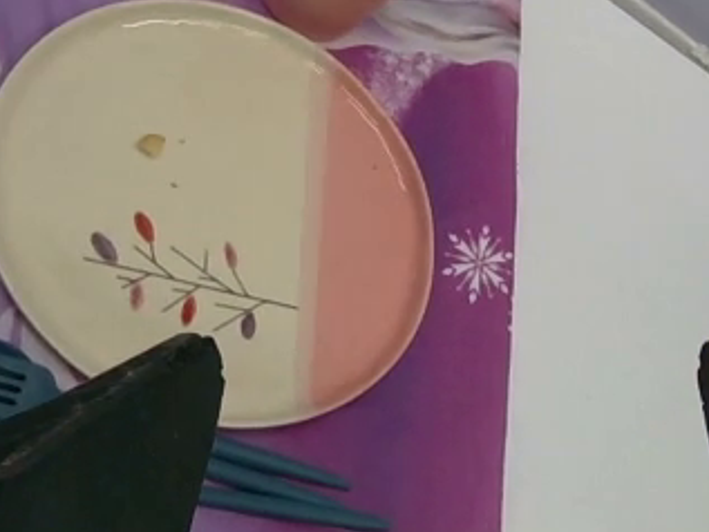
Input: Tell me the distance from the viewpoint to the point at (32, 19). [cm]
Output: 40.6 cm
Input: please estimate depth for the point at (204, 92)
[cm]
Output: 43.1 cm
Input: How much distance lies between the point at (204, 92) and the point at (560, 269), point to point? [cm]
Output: 22.4 cm
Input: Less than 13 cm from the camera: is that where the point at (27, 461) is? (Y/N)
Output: Y
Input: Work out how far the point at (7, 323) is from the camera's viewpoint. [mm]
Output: 353 mm
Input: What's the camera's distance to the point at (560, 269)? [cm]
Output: 51.0 cm
